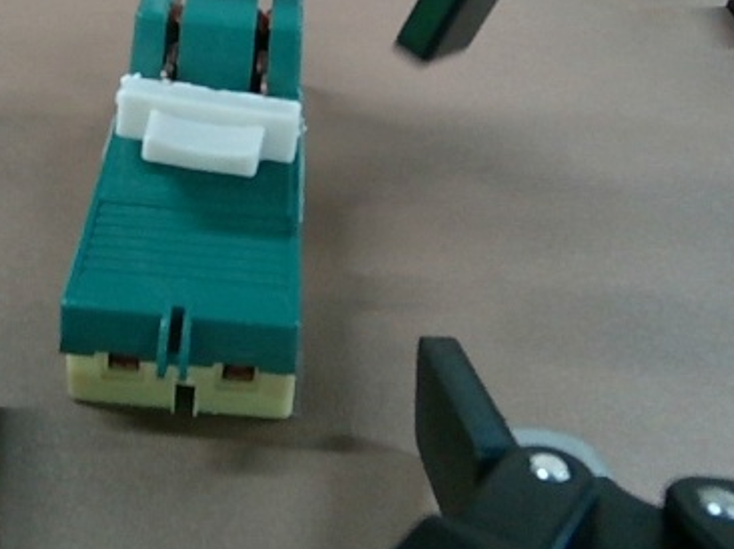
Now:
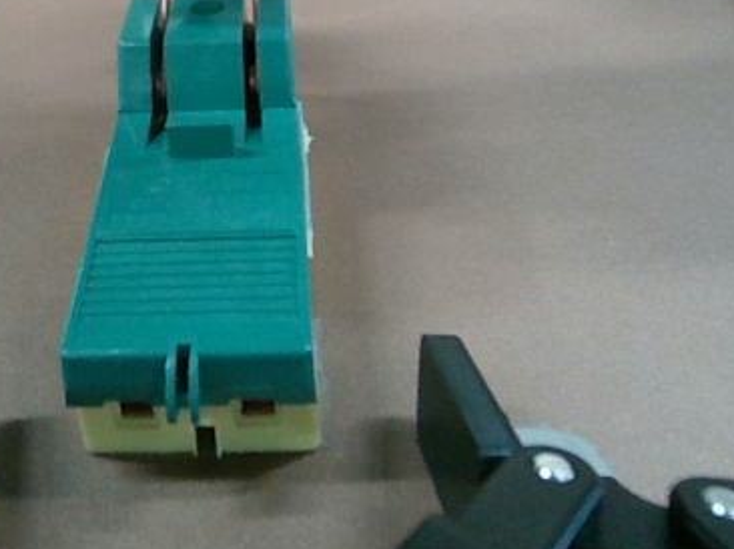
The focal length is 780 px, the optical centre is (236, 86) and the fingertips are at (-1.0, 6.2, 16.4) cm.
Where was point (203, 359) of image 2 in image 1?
[195, 321]
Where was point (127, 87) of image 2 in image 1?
[139, 59]
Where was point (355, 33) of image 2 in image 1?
[355, 31]
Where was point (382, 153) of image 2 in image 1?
[370, 149]
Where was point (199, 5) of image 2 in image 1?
out of view
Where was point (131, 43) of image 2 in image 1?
[148, 16]
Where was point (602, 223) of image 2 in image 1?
[570, 236]
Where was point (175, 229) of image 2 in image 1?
[176, 199]
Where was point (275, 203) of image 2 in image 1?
[272, 184]
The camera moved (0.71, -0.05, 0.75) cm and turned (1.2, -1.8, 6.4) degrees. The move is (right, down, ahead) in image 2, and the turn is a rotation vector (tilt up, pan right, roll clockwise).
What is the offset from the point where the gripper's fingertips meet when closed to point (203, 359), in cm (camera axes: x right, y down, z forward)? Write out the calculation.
Match in image 1: (195, 321)
Lens distortion: small
With the camera's turn undone = (195, 321) rotated by (-1.2, 1.8, -6.4) degrees = (247, 341)
Shift in x = 247 - 203 = 44 px
Pixels from centre = 247 - 236 = 11 px
Depth = (focal length * move right - pixels from centre * move ahead) / shift = (780 * 0.71 - 11 * 0.75) / 44 = (553.8 - 8.25) / 44 = 545.55 / 44 = 12.4 cm
Right of the camera = (x - centre x) * depth / focal length = (203 - 236) * 12.4 / 780 = -0.5 cm
Down from the camera = (y - centre y) * depth / focal length = (359 - 86) * 12.4 / 780 = 4.3 cm
From the fingertips = (right, down, depth) - fingertips = (-0.5, 4.3, 12.4) - (-1.0, 6.2, 16.4) = (0.5, -1.9, -4.0) cm
Between the fingers? no
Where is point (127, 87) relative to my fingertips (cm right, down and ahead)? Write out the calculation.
Match in image 1: (139, 59)
Lens distortion: small
With the camera's turn undone = (139, 59) rotated by (-1.2, 1.8, -6.4) degrees = (162, 85)
Shift in x = 162 - 127 = 35 px
Pixels from centre = 162 - 236 = -74 px
Depth = (focal length * move right - pixels from centre * move ahead) / shift = (780 * 0.71 - (-74) * 0.75) / 35 = (553.8 - (-55.5)) / 35 = 609.3 / 35 = 17.4 cm
Right of the camera = (x - centre x) * depth / focal length = (127 - 236) * 17.4 / 780 = -2.4 cm
Down from the camera = (y - centre y) * depth / focal length = (87 - 86) * 17.4 / 780 = 0.0 cm
From the fingertips = (right, down, depth) - fingertips = (-2.4, 0.0, 17.4) - (-1.0, 6.2, 16.4) = (-1.4, -6.2, 1.0) cm
Between the fingers? no
